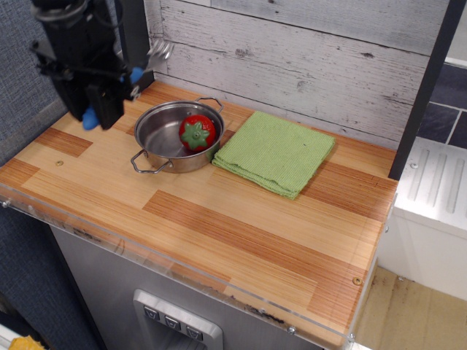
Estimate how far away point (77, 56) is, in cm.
34.3
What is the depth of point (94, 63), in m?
0.35
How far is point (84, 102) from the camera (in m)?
0.40
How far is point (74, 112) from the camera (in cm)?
39.9
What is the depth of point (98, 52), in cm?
36.0
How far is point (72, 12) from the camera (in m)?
0.32
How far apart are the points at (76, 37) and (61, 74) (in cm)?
5.2
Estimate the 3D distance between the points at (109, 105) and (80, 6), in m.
0.08
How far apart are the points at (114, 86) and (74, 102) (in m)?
0.06
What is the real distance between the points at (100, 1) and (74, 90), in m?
0.08
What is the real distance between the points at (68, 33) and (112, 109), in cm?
8.1
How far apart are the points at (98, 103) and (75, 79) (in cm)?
3.2
